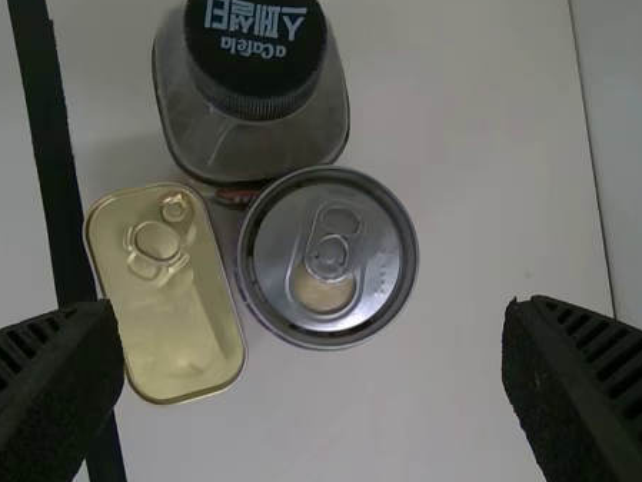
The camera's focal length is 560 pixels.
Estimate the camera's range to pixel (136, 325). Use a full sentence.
Measured from the camera, pixel (136, 325) is 0.262 m away.

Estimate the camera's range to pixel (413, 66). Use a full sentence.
Measured from the camera, pixel (413, 66) is 0.336 m away.

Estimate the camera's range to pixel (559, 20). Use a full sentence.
Measured from the camera, pixel (559, 20) is 0.351 m away.

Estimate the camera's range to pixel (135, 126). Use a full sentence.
Measured from the camera, pixel (135, 126) is 0.313 m away.

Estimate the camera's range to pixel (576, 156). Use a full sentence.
Measured from the camera, pixel (576, 156) is 0.347 m away.

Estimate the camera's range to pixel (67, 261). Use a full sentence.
Measured from the camera, pixel (67, 261) is 0.303 m away.

